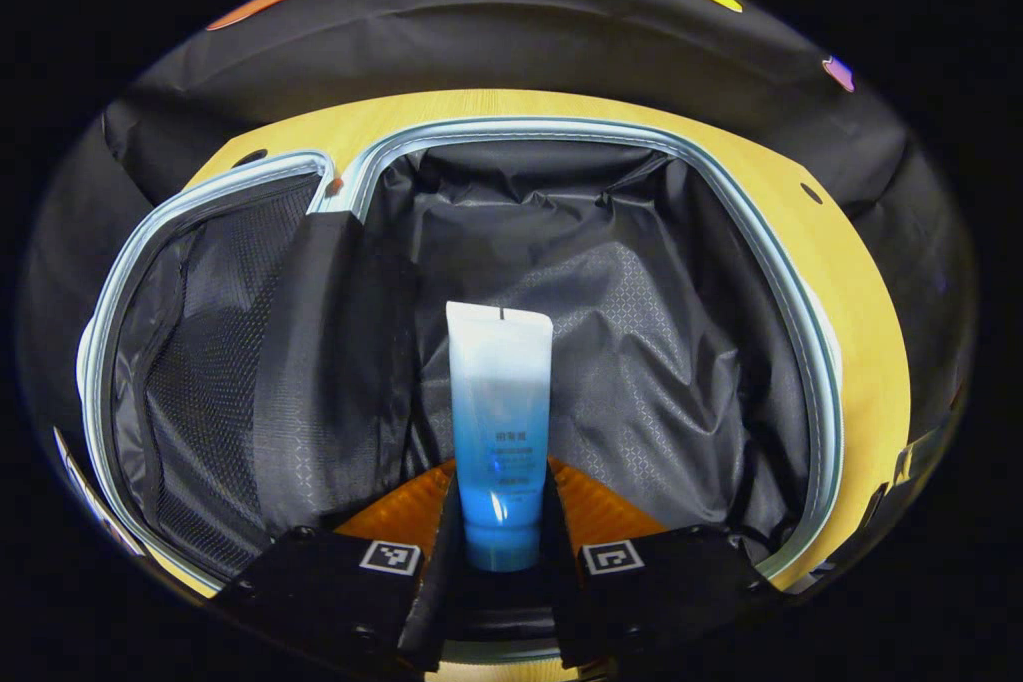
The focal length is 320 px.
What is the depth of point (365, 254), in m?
0.132
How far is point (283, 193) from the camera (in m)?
0.150
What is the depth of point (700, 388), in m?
0.159
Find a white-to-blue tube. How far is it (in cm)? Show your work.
Position in the image: (499, 437)
Endpoints: (454, 437), (548, 437)
Apparent size = 548 − 454 = 94 px
Real size ≈ 3.2 cm
Depth = focal length × real size ÷ apparent size = 320 × 3.2 ÷ 94 = 10.9 cm
